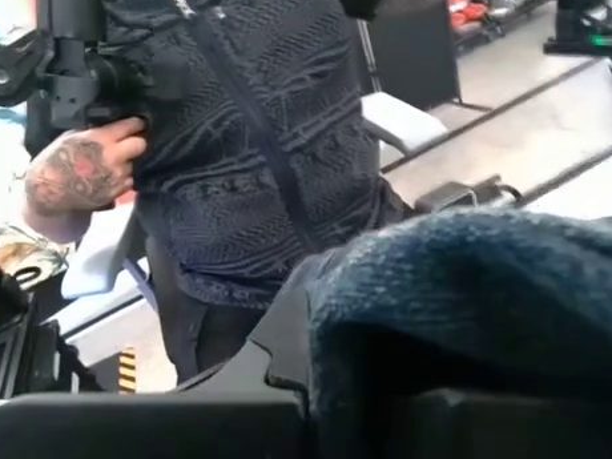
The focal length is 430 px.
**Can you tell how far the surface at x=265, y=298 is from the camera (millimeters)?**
448 millimeters

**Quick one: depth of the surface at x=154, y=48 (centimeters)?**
38.8 centimeters

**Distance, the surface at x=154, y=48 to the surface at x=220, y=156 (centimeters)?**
11.5 centimeters

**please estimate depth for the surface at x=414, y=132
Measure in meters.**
0.617 meters

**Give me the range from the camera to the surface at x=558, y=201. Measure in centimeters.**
42.4 centimeters

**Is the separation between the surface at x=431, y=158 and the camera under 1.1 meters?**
No

